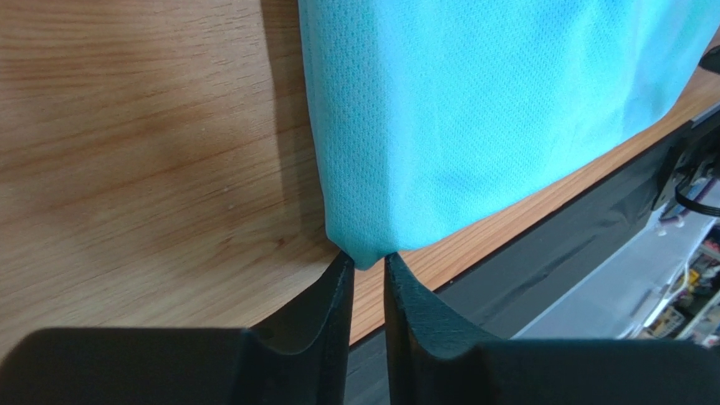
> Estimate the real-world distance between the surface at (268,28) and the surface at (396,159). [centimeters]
4.9 centimeters
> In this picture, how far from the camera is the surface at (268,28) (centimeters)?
9.3 centimeters
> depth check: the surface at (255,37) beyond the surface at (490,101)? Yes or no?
no
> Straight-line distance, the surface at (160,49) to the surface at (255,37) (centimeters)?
2.0 centimeters
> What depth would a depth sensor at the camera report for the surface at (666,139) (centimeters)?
29.5 centimeters
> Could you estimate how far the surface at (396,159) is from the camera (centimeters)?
12.0 centimeters
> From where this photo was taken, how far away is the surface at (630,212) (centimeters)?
32.9 centimeters
